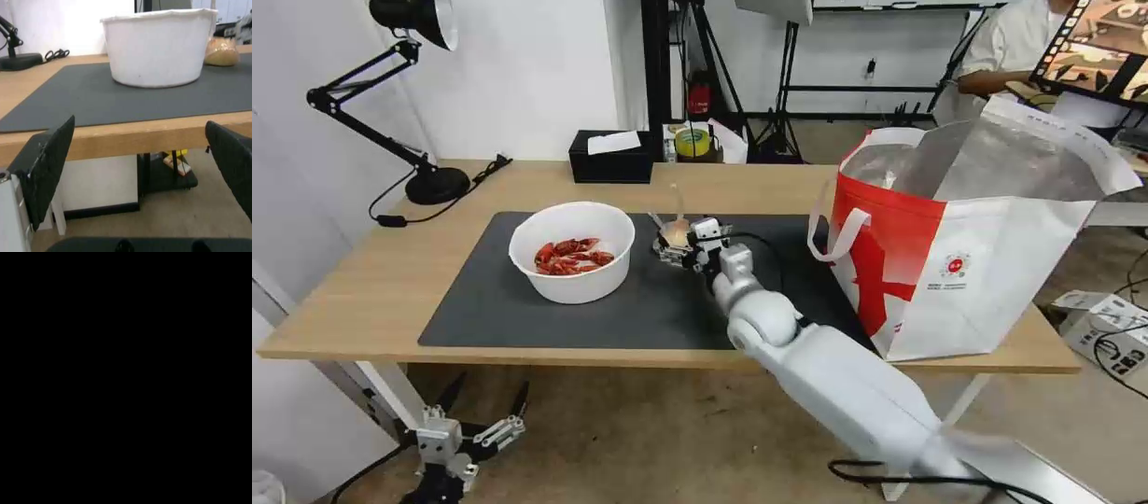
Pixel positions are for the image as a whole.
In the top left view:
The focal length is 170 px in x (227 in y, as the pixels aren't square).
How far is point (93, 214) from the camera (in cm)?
110.2
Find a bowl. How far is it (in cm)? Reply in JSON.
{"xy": [158, 45], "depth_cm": 28.2}
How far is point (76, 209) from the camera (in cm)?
109.2
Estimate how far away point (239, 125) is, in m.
0.220
